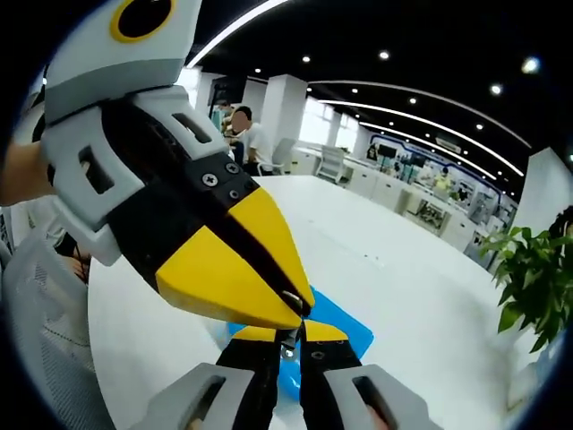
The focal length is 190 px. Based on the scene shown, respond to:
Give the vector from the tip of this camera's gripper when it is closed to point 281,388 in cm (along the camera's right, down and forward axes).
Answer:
(-1.3, 12.3, 3.3)

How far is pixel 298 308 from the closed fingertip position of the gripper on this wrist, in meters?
0.074

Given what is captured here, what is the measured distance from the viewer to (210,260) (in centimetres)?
4.6

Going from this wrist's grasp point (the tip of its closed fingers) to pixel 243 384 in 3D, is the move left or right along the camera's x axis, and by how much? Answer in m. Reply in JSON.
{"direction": "left", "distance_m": 0.019}

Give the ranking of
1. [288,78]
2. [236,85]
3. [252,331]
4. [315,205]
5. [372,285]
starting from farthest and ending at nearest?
[288,78] > [236,85] > [315,205] > [372,285] > [252,331]

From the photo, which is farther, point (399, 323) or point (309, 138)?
point (309, 138)

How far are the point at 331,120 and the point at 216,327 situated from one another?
240.41 inches

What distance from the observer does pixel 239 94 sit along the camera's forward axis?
56.24 inches

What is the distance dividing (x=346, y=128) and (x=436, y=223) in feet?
12.535

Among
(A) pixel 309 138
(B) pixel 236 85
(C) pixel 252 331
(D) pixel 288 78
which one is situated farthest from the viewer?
(A) pixel 309 138

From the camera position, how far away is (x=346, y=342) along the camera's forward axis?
73 millimetres

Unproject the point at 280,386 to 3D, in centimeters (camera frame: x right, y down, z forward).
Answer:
(-1.0, 18.4, 16.1)

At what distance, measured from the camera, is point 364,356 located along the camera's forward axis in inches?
8.32

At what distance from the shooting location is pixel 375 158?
15.611 ft

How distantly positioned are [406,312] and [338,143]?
589.8 centimetres

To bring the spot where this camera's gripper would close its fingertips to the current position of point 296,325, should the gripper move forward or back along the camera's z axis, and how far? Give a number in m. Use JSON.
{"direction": "back", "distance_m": 0.068}

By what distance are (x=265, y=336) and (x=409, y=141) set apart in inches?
251.78

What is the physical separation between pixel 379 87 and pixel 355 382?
441.6 centimetres

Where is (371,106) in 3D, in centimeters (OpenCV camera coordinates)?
(209.4, -311.2, 381.0)

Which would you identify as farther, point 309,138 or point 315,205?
point 309,138

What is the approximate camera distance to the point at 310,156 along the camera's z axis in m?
2.980

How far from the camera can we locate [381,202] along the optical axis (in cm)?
239.4

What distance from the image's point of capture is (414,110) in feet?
10.076

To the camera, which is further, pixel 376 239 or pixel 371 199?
pixel 371 199

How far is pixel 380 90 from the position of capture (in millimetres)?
2868

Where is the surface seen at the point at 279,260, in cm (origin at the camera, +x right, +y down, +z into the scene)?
(-0.3, 1.0, 5.9)

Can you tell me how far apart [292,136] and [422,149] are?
4006mm
